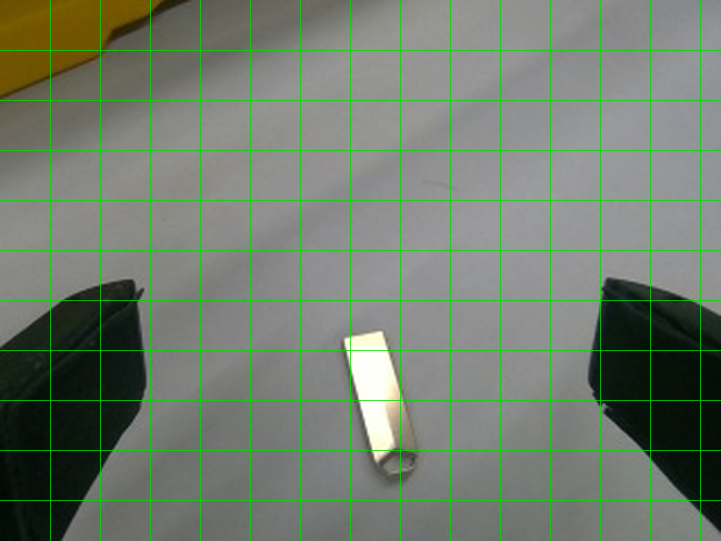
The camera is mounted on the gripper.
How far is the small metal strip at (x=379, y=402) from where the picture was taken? About 0.132 m.
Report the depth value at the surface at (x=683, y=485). 0.078 m.
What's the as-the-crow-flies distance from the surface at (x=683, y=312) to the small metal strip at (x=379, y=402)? Somewhere around 0.075 m.
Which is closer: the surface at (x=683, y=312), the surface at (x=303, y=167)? The surface at (x=683, y=312) is the nearer one.
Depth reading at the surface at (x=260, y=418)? Depth: 0.127 m.
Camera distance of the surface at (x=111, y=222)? Somewhere near 0.148 m.
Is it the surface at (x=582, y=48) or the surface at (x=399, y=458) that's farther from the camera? The surface at (x=582, y=48) is further.
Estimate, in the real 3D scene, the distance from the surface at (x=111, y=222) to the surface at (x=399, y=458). About 0.111 m, straight-line.
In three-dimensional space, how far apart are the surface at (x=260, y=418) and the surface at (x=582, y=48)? They're about 0.205 m apart.
